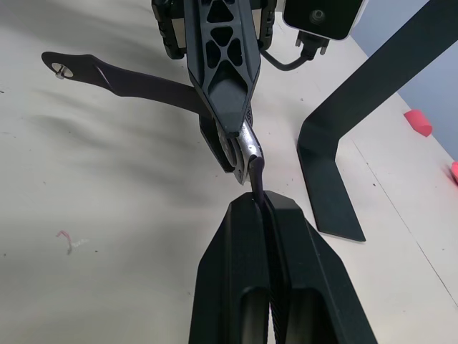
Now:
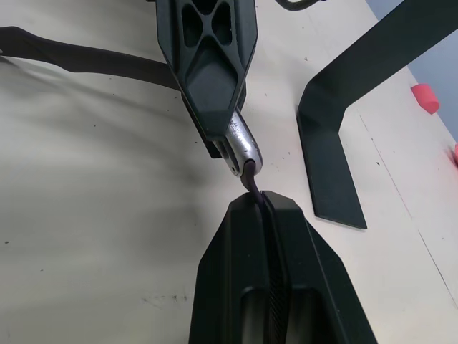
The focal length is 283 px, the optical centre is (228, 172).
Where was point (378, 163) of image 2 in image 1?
[374, 185]
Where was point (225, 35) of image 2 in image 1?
moved
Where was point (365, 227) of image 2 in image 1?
[364, 240]
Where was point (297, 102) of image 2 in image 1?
[296, 136]
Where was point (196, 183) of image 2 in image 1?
[219, 206]
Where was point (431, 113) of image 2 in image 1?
[426, 136]
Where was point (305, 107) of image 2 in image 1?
[303, 140]
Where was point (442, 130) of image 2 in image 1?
[439, 151]
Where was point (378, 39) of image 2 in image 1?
[356, 84]
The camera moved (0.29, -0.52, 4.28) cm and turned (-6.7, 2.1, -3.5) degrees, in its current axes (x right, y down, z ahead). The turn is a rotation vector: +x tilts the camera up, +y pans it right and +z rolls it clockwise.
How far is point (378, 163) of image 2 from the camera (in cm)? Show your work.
Same point in image 1: (374, 185)
Lens distortion: small
Corrected for the turn = (374, 185) rotated by (6.7, -2.1, 3.5) degrees = (361, 160)
Parallax in x = 361 - 378 = -17 px
Pixels from centre = 361 - 228 = 133 px
Depth = (focal length * move right - pixels from centre * move ahead) / parallax = (283 * 0.29 - 133 * 4.28) / (-17) = (82.07 - 569.24) / (-17) = -487.17 / (-17) = 28.7 cm
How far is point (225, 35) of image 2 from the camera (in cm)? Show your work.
Same point in image 1: it moved, so can't triangulate
Depth by eye ≈ 7.8 cm
